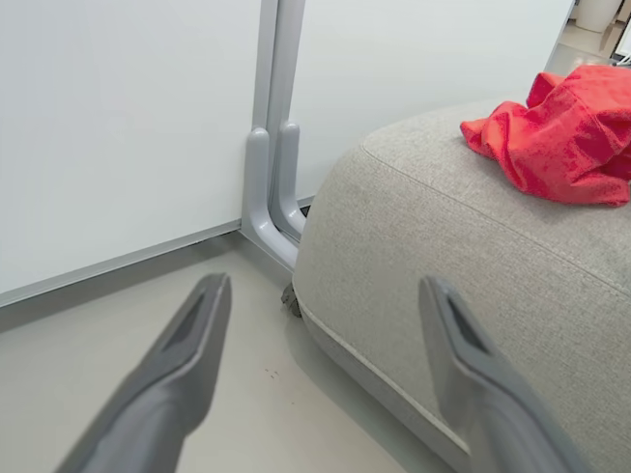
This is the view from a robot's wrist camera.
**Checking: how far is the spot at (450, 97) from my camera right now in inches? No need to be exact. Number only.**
43

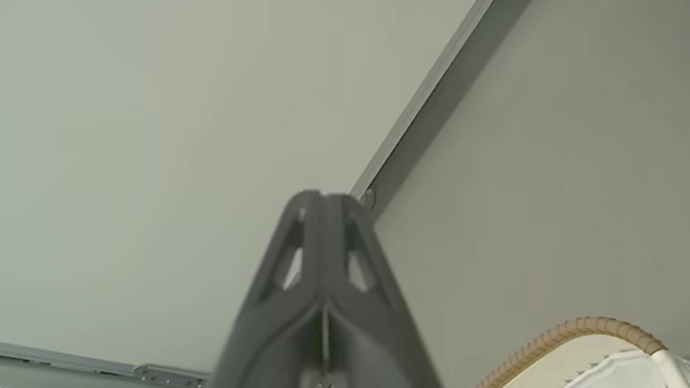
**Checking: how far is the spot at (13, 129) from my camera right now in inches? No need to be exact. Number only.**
28

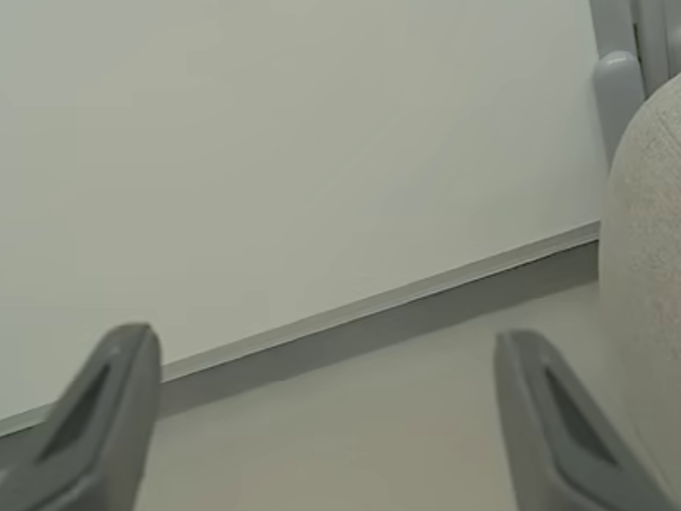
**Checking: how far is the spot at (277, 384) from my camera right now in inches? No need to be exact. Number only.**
35

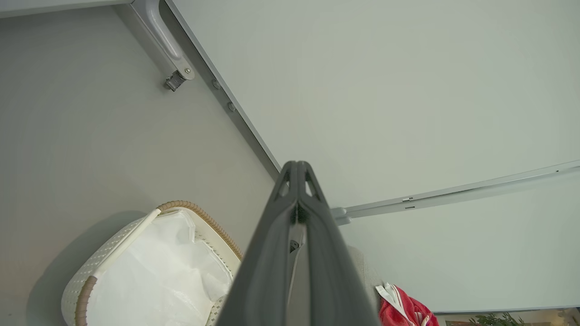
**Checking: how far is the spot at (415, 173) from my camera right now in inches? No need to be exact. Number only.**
30

